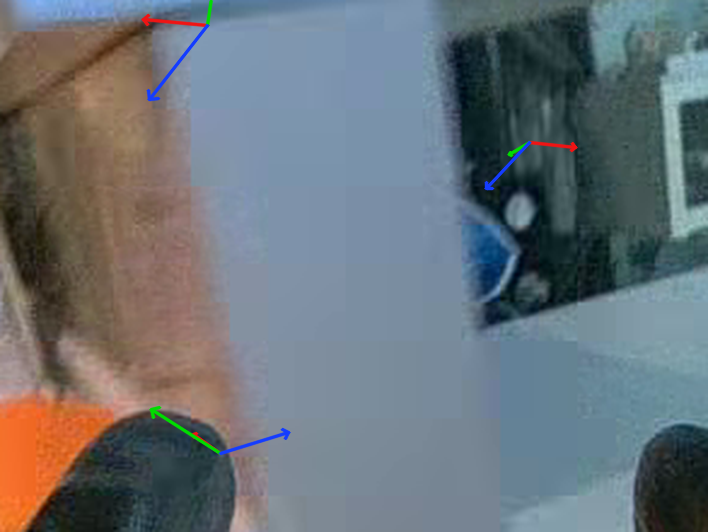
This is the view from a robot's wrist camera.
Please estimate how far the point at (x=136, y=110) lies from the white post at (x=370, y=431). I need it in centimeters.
Roughly 13.6 centimetres.

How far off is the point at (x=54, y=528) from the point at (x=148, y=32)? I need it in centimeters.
Close to 25.7 centimetres.

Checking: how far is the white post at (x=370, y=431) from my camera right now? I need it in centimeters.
It's roughly 34.6 centimetres from the lens.

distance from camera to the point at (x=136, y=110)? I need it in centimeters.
Roughly 33.7 centimetres from the viewpoint.

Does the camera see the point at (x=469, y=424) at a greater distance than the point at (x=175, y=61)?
Yes

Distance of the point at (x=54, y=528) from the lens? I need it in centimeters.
About 7.2 centimetres from the camera.

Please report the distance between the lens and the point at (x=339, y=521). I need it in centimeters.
Maybe 34.5 centimetres.

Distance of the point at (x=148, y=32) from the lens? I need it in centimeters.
31.0 centimetres from the camera.

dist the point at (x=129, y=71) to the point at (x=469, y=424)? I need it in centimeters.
The distance is about 17.2 centimetres.

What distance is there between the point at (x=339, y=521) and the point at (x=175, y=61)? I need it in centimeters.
roughly 16.4 centimetres

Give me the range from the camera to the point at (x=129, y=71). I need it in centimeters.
33.5 centimetres from the camera.

